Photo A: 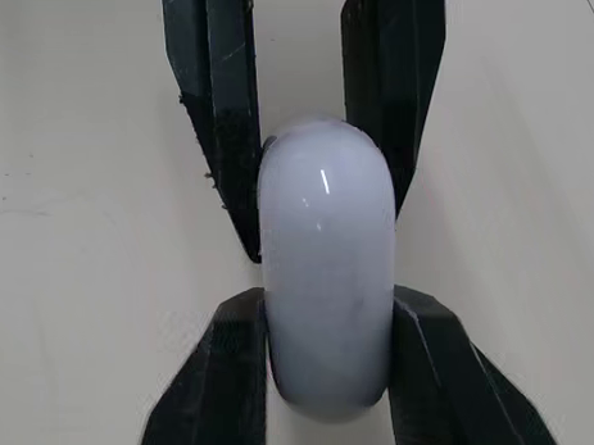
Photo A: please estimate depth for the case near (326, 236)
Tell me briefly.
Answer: The distance from the camera to the case near (326, 236) is 0.073 metres.
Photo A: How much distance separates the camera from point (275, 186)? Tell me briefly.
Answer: From the lens, point (275, 186) is about 0.075 metres away.
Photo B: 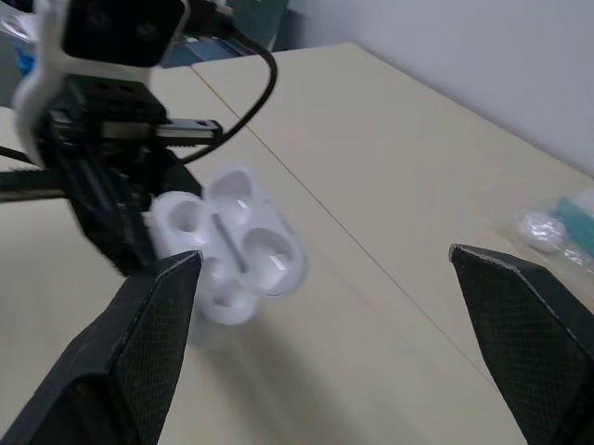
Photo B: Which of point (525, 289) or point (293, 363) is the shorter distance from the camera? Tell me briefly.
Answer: Comparing how far point (525, 289) and point (293, 363) are from the camera, the nearer is point (525, 289).
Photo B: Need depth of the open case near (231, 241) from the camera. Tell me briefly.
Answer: The open case near (231, 241) has a depth from the camera of 0.122 metres.
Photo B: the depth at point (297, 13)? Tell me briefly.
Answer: In camera coordinates, point (297, 13) has a depth of 0.926 metres.
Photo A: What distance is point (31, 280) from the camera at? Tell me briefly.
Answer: The range from the camera to point (31, 280) is 0.174 metres.
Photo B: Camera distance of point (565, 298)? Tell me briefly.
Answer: The range from the camera to point (565, 298) is 0.066 metres.
